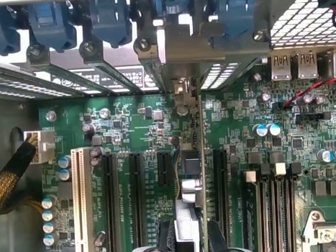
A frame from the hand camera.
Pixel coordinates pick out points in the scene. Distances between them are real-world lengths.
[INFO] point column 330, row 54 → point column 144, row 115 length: 0.132 meters.
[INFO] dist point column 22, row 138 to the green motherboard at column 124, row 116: 0.076 meters.
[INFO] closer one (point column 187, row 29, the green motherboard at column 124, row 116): Point column 187, row 29.
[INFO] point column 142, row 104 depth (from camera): 0.213 meters.
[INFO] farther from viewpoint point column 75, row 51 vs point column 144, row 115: Point column 144, row 115.
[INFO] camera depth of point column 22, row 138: 0.207 meters.
